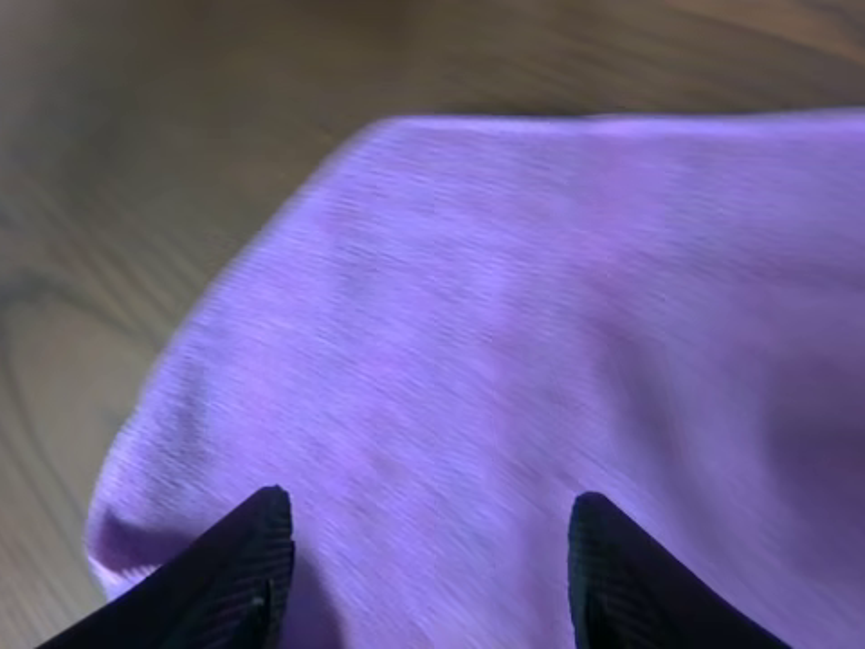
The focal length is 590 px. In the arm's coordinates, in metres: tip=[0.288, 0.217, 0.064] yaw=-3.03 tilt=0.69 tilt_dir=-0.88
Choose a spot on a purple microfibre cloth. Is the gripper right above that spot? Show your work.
Purple microfibre cloth: at (664, 312)
Spot straight below the gripper: (536, 481)
Gap right in the picture ≈ 0.034 m
Gap up in the picture ≈ 0.044 m
Picture right, in the arm's axes = (cos(yaw), sin(yaw)) = (cos(-3.03), sin(-3.03)) = (-0.994, -0.111)
Picture up, in the arm's axes = (-sin(yaw), cos(yaw)) = (0.111, -0.994)
Move = gap right · picture right + gap up · picture up = 0.034 · (-0.994, -0.111) + 0.044 · (0.111, -0.994) = (-0.029, -0.048) m
Goal = tip + move = (0.288, 0.217) + (-0.029, -0.048) = (0.259, 0.169) m
Distance to move = √((-0.029)² + (-0.048)²) = 0.056 m
Lined up (within 0.02 m)? 0.056 ≥ 0.02, so no
